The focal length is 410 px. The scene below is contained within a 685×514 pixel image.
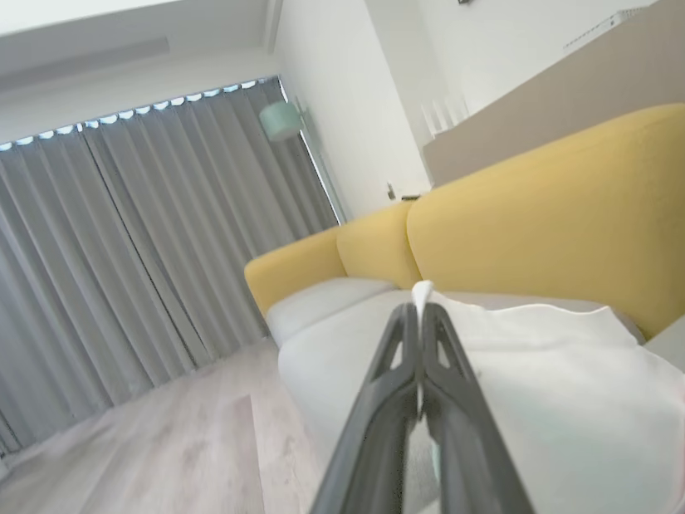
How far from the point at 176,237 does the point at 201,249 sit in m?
0.198

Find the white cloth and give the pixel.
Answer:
(574, 398)

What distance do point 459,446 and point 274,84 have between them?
397.8 cm

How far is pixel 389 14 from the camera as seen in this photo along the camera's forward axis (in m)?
1.904

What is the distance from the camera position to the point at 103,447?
238.4 cm

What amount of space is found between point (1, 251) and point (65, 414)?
49.12 inches

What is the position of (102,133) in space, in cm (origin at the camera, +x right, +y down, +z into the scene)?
(-176.3, -91.7, 338.6)

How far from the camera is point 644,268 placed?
2.210 feet

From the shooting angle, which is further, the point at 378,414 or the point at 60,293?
the point at 60,293

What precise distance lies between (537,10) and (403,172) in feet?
3.197

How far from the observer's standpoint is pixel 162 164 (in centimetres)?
346.8

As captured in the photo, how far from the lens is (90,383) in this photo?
10.750 ft

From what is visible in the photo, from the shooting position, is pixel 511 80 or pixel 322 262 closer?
pixel 511 80

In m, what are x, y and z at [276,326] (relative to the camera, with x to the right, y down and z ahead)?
(-0.336, 0.369, 2.206)

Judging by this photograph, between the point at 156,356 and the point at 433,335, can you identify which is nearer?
the point at 433,335

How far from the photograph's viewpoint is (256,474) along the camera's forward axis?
4.469ft

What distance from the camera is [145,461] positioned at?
1897mm

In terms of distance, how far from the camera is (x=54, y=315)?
10.679 ft
